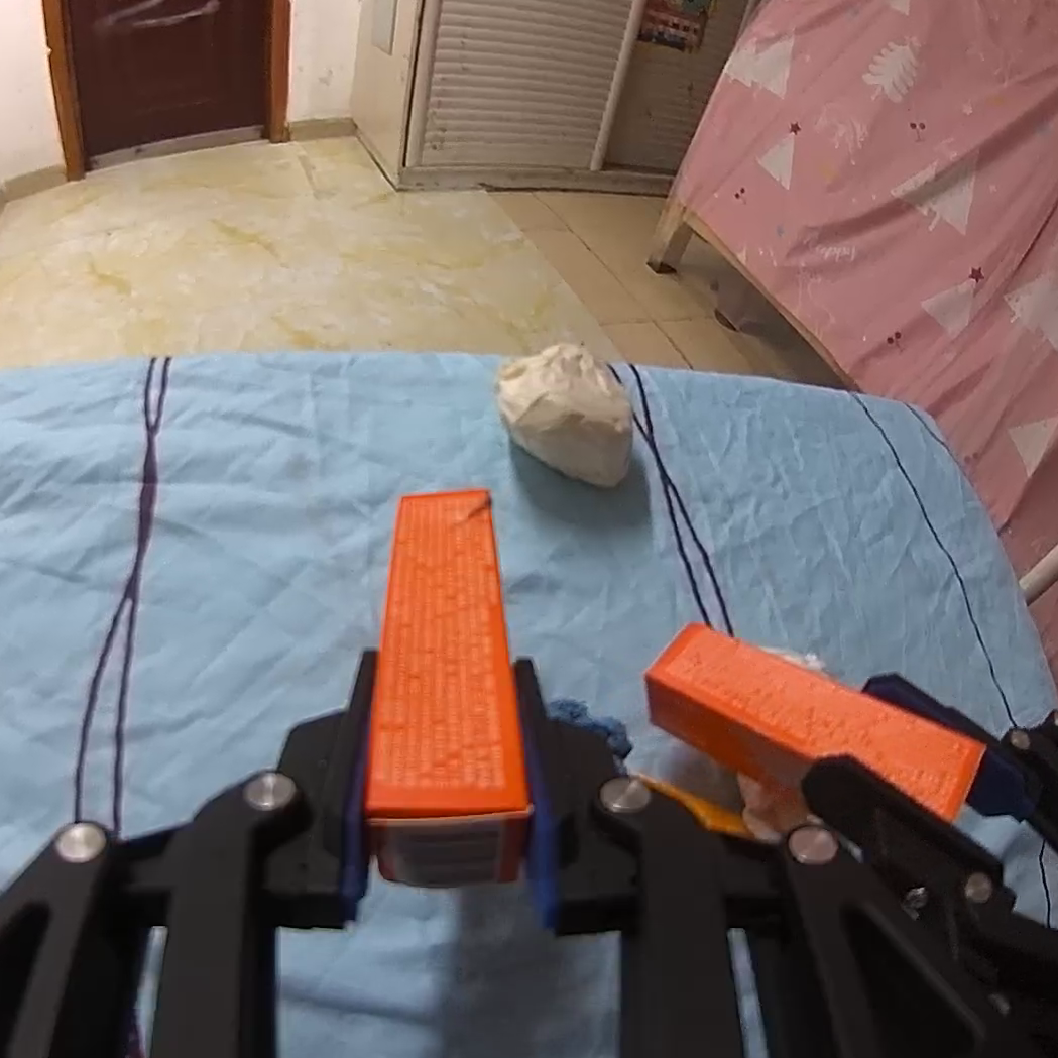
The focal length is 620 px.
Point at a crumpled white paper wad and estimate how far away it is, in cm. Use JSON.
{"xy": [568, 426], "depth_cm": 20.5}
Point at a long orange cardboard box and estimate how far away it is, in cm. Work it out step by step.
Location: (444, 663)
Edges: (374, 694), (513, 683)
Size in the image = sqrt((513 - 374)^2 + (694 - 683)^2) = 139 px
Actual size: about 2.3 cm
Depth = focal length * actual size / size in the image = 620 * 2.3 / 139 = 10.3 cm
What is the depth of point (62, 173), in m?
1.784
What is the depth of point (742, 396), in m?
0.282
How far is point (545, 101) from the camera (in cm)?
172.3
